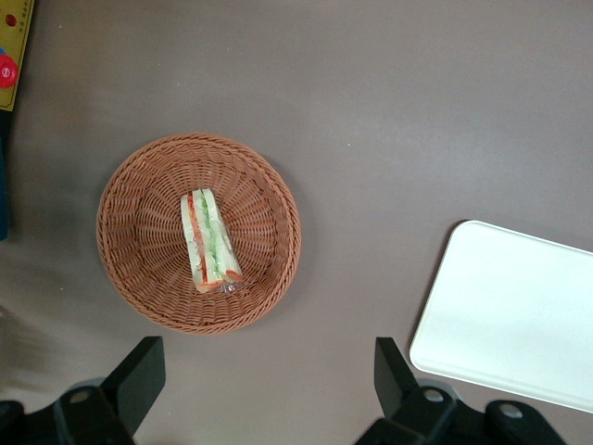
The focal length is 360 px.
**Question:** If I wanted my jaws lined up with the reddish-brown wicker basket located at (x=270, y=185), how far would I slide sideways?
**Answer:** 2.6 cm to the left

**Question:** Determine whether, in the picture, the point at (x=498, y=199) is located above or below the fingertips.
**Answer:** above

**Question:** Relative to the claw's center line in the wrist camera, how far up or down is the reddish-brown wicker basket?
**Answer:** 5.3 cm up

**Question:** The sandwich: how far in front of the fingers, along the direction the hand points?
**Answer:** approx. 31.3 cm

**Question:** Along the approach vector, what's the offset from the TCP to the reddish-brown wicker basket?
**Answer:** approx. 35.4 cm

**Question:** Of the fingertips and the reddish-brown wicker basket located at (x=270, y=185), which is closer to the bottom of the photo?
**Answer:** the fingertips

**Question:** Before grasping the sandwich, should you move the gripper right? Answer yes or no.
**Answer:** no

